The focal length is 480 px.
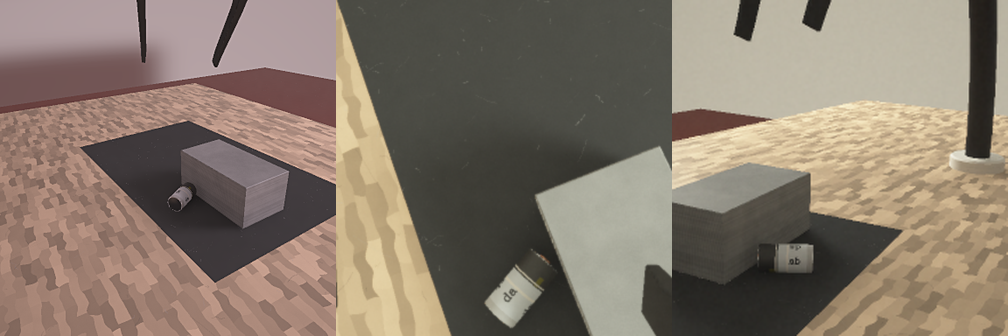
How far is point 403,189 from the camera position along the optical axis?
1.241 feet

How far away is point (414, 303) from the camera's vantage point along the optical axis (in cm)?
36.2

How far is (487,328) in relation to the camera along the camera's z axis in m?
0.354

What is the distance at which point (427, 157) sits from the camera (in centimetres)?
38.1

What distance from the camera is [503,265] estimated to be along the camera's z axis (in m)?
0.360

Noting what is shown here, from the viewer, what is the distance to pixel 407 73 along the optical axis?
39.5 cm

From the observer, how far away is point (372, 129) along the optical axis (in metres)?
0.390
